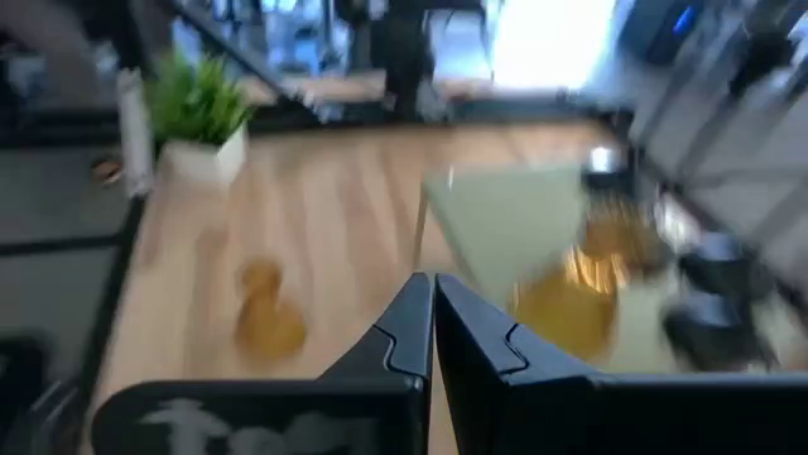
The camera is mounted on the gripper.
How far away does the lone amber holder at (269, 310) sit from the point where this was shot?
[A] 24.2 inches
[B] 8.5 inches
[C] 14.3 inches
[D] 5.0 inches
C
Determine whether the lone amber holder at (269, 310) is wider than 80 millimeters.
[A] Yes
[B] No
B
